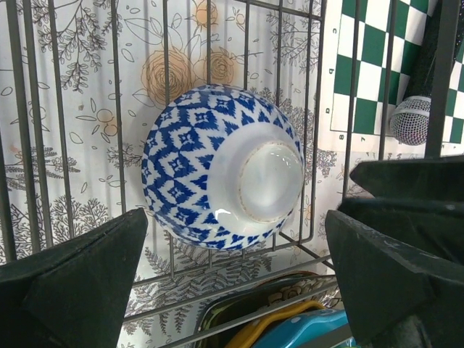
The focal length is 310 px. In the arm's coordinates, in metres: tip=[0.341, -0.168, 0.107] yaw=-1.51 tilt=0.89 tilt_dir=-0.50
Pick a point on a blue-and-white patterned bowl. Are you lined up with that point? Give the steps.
Blue-and-white patterned bowl: pixel (223, 157)
Going straight down, the gripper lands at: (206, 205)
Offset right in the image ≈ 0.009 m
Offset up in the image ≈ 0.027 m
Image right, in the arm's axes = (cos(yaw), sin(yaw)) = (cos(-1.51), sin(-1.51)) = (0.061, -0.998)
Image up, in the arm's axes = (-sin(yaw), cos(yaw)) = (0.998, 0.061)
Move = offset right * image right + offset up * image up = 0.009 * (0.061, -0.998) + 0.027 * (0.998, 0.061) = (0.027, -0.007) m
New position = tip + move = (0.341, -0.168) + (0.027, -0.007) = (0.368, -0.175) m
Length of the move = sqrt(0.027^2 + (-0.007)^2) = 0.028 m
Lined up (within 0.02 m)? 0.028 >= 0.02, so no
